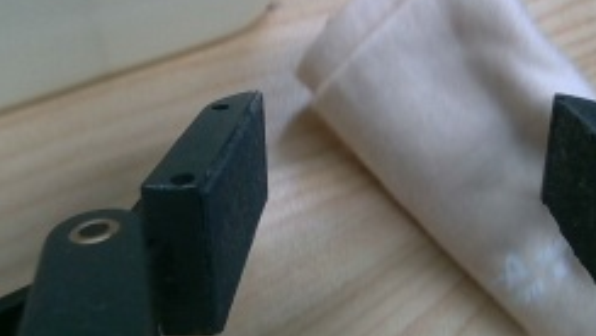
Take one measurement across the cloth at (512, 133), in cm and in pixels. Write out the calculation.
Real size ≈ 5.0 cm
Opposite edges: (418, 220), (578, 74)
Apparent size = √((578 − 418)² + (220 − 74)²) = 217 px
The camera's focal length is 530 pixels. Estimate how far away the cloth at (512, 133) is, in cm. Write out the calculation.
Distance = focal length × real size / apparent size = 530 × 5.0 / 217 = 12.2 cm
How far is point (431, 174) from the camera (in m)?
0.125
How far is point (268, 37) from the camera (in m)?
0.151
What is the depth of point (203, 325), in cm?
7.1
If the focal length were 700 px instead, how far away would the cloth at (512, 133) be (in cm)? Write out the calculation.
Distance = focal length × real size / apparent size = 700 × 5.0 / 217 = 16.1 cm
